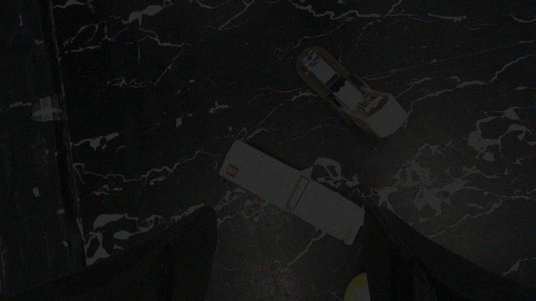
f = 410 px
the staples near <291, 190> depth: 28.9 centimetres.
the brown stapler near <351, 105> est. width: 2.8 centimetres.
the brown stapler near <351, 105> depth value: 28.4 centimetres.
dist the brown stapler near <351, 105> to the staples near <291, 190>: 7.2 centimetres.
